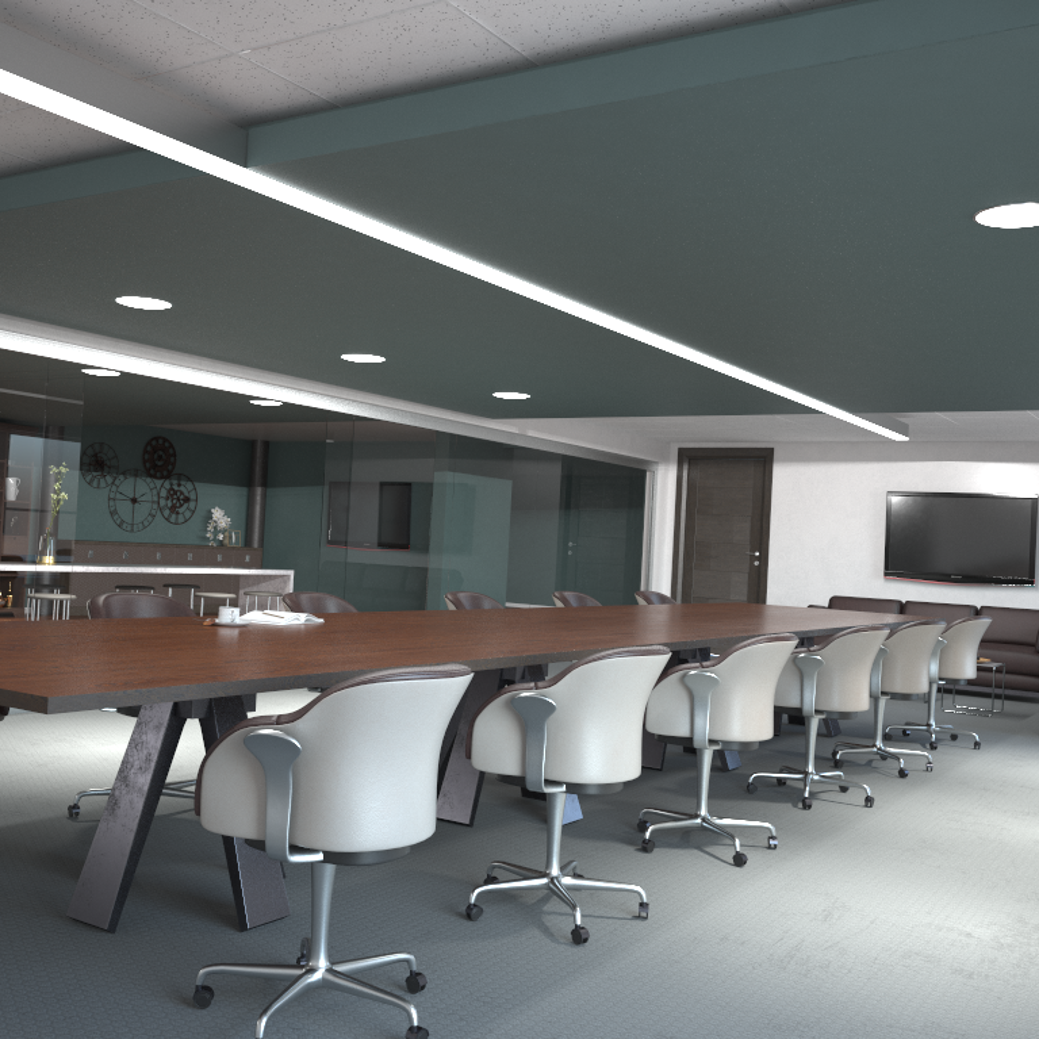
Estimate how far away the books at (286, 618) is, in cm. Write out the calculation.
Edge pixels: (240, 616), (323, 619)
Real size: about 28.6 cm
Size in pixels = sqrt((323 - 240)^2 + (619 - 616)^2) = 83 px
Focal length: about 1200 px
Depth = focal length * real size / size in pixels = 1200 * 28.6 / 83 = 413.5 cm
